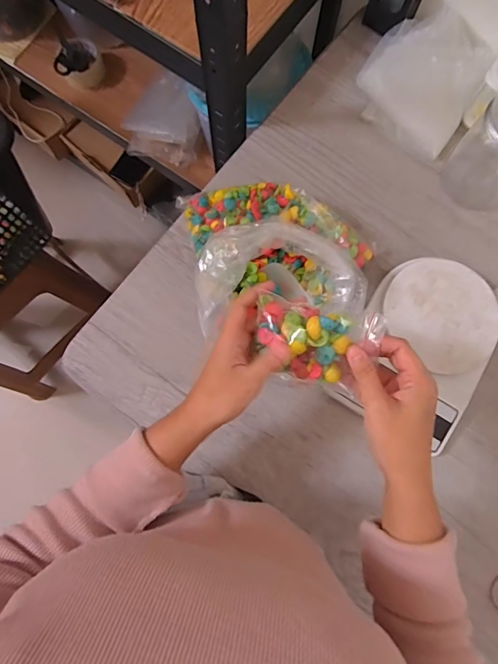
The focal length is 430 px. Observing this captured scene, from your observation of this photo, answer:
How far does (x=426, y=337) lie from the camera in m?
0.487

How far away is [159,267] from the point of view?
0.536 m

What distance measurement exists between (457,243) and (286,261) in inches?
8.91

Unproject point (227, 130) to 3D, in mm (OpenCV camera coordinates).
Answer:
(-30, -287, 593)

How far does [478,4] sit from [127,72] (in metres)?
0.690

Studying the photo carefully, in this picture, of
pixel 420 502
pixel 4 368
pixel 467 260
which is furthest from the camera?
pixel 4 368

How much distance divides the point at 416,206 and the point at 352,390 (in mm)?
315

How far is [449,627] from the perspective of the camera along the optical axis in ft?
1.061

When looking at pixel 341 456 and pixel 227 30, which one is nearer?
pixel 227 30

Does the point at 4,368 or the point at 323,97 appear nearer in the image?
the point at 323,97

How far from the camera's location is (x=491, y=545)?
0.482 metres

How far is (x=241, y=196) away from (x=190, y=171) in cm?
39.6

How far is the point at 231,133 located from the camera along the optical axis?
600 millimetres

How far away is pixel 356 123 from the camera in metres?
0.576

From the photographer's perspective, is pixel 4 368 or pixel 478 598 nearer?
pixel 478 598

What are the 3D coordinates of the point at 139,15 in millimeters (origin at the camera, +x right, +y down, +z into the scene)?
(-133, -386, 499)

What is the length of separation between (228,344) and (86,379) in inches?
9.20

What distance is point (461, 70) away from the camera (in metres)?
0.570

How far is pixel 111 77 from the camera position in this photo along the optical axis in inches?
35.22

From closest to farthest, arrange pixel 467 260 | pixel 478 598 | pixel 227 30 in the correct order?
pixel 227 30
pixel 478 598
pixel 467 260

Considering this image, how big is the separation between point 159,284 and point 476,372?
1.274 ft

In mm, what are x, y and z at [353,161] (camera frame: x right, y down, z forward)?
(143, -234, 570)

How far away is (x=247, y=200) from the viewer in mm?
504
